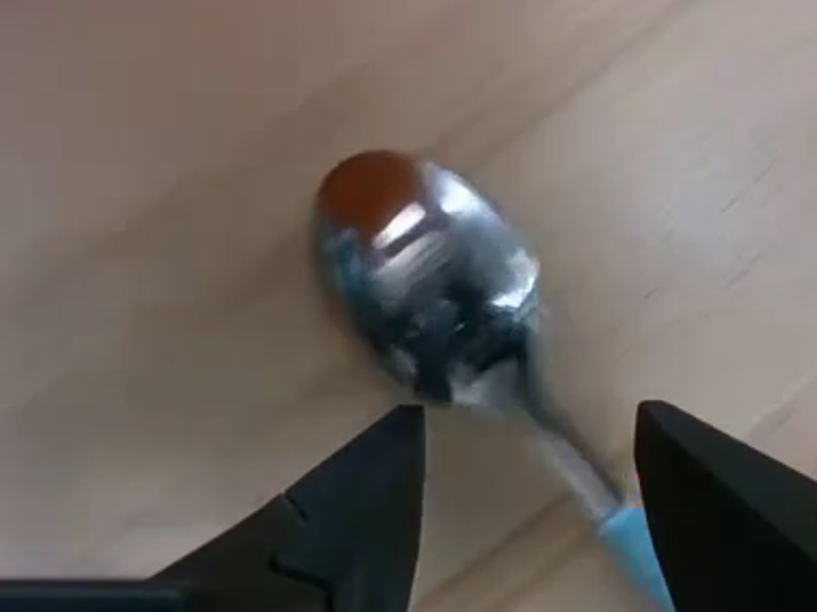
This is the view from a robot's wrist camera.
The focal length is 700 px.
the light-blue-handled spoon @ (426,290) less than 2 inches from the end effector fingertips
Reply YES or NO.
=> YES
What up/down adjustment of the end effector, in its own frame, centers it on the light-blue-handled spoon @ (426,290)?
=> up: 0.9 inches
